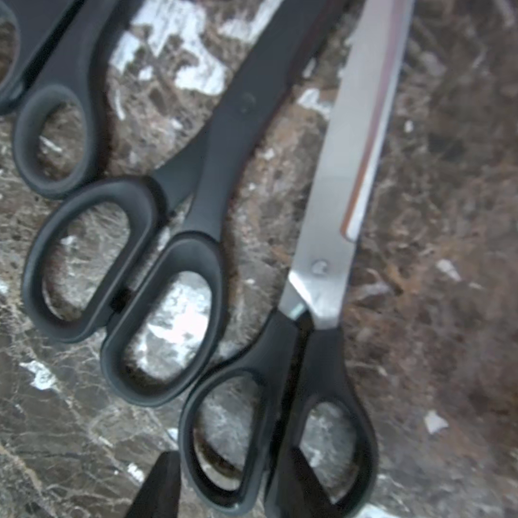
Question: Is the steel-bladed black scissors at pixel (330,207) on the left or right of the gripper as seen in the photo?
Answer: right

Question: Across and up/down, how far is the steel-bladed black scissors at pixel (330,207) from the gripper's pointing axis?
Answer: right by 30 mm and up by 65 mm

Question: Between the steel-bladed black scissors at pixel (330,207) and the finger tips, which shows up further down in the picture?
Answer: the finger tips

